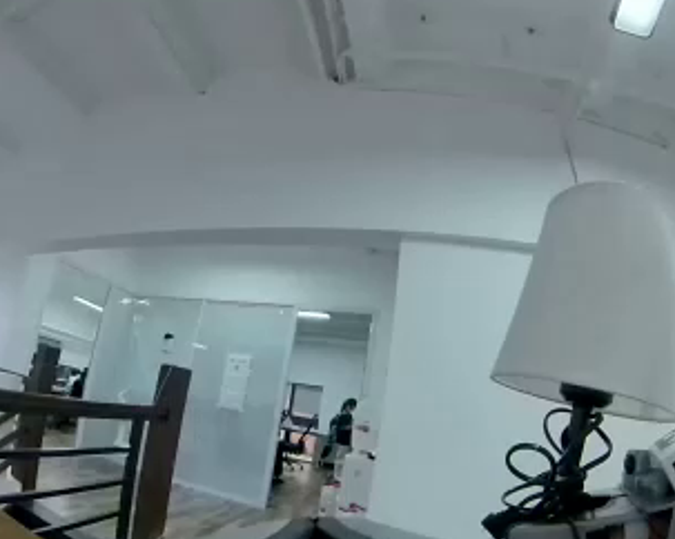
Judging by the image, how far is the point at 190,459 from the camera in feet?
10.68

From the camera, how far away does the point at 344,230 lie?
1.89 meters

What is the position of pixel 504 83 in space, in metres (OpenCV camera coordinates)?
(1.089, -1.267, 2.115)

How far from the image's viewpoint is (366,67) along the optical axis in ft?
7.33

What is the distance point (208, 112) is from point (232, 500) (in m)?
3.77

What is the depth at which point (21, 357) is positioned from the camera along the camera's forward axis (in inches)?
99.58

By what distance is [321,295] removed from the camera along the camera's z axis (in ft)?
12.39

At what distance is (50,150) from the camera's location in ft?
9.35

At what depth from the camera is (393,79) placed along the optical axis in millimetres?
2269

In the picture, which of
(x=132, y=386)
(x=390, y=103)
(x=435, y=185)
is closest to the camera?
(x=435, y=185)

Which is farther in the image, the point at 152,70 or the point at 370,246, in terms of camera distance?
the point at 152,70

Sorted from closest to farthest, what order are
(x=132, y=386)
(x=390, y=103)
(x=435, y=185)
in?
(x=435, y=185)
(x=390, y=103)
(x=132, y=386)

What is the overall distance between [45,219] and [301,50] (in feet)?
8.28

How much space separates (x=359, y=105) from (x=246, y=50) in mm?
997

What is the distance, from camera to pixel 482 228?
1.73 metres

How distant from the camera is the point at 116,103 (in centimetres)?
285.2

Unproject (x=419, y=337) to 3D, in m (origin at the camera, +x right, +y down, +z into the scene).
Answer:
(0.405, 0.320, 1.605)

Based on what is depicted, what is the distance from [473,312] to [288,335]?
2.50 metres

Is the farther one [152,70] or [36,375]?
[152,70]

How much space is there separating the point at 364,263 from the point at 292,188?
6.286ft

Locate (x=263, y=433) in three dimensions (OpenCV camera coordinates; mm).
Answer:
(-798, 1760, 3299)

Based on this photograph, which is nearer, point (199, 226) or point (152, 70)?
point (199, 226)

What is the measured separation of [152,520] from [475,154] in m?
2.85
